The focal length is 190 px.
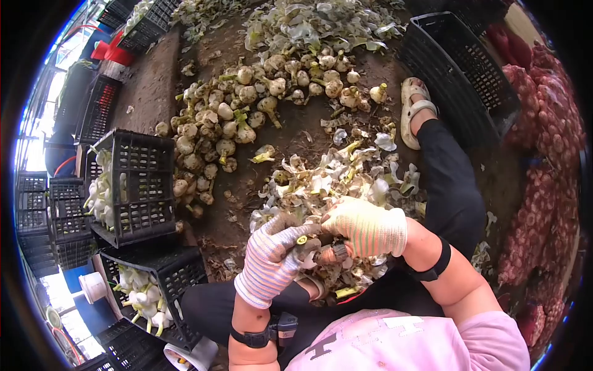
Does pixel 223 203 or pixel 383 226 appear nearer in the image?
pixel 383 226

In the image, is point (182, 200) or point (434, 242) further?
point (182, 200)

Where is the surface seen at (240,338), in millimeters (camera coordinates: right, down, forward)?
(-96, 223, 218)

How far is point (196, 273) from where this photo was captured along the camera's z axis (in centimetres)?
51.6

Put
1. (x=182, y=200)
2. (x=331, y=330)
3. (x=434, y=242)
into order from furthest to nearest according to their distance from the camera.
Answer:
1. (x=182, y=200)
2. (x=331, y=330)
3. (x=434, y=242)

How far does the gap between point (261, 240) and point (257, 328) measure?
14.5 cm

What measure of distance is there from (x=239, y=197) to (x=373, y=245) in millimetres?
516

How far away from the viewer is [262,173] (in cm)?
61.7

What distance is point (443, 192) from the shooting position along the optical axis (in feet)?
0.98

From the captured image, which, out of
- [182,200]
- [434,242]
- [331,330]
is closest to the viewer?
[434,242]

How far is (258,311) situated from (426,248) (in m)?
0.24

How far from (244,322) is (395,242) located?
23.4 cm

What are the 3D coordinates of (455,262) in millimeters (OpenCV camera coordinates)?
(215, 97, 190)

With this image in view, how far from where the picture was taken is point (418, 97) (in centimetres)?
45.8

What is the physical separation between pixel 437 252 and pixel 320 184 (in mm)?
338

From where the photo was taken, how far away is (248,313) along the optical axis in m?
0.22

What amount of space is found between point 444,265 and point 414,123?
446mm

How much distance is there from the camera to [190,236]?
0.58m

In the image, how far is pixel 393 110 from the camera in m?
0.54

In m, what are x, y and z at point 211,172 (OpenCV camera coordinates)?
(-0.310, -0.072, 0.592)

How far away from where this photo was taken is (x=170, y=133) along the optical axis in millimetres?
599

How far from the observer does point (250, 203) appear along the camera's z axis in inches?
24.23

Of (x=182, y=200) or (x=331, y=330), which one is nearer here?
(x=331, y=330)
